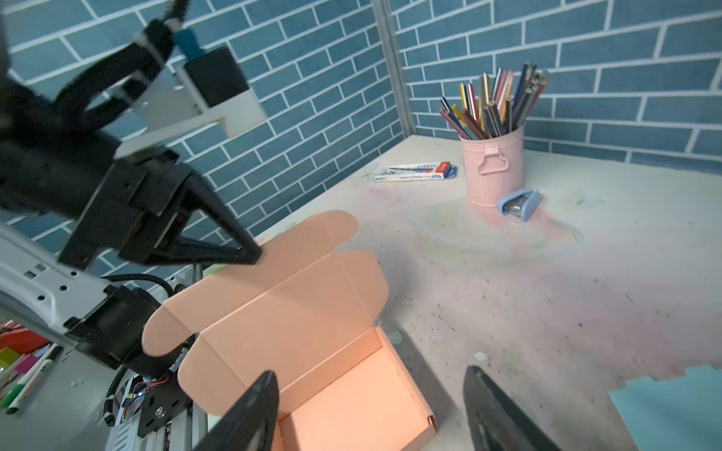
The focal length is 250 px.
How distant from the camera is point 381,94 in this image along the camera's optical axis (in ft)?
2.574

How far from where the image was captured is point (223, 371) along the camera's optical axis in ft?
0.799

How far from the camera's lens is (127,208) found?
14.5 cm

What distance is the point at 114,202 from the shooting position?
0.141m

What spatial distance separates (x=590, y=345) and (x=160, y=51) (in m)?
0.413

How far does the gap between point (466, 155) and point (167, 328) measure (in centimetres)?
43.9

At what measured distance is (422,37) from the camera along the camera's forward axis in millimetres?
644

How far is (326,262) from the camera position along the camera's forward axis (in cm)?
25.6

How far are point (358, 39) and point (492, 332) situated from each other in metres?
0.744

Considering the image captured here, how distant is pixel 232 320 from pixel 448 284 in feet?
0.886

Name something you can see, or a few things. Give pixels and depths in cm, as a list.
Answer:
- box (352, 406): 28.0 cm

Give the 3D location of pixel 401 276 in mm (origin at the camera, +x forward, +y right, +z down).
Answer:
(399, 54, 60)

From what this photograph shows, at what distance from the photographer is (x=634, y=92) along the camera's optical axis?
0.386m

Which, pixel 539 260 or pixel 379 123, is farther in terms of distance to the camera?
pixel 379 123

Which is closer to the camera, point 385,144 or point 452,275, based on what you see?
point 452,275

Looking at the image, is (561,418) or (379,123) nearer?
(561,418)

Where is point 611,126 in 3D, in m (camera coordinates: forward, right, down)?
(0.430, 0.412, -0.174)

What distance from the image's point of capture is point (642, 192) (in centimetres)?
36.4
